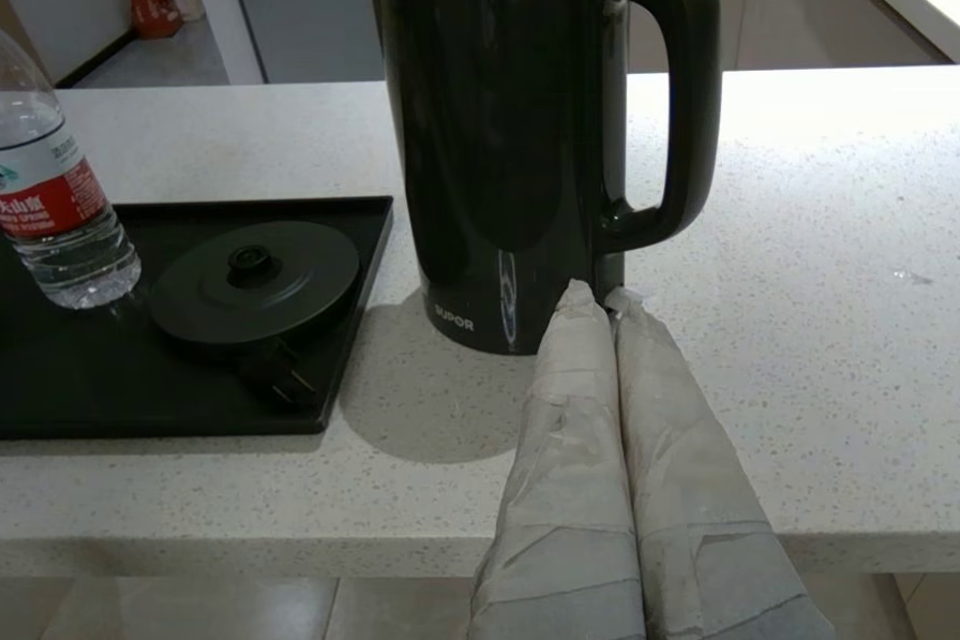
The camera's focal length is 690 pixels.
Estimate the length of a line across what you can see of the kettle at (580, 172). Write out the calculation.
True size: about 16.3 cm
Opposite edges: (404, 172), (713, 172)
Size in the image = 713 - 404 = 309 px
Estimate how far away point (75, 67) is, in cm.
313.1
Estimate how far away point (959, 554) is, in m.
0.34
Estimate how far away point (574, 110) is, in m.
0.33
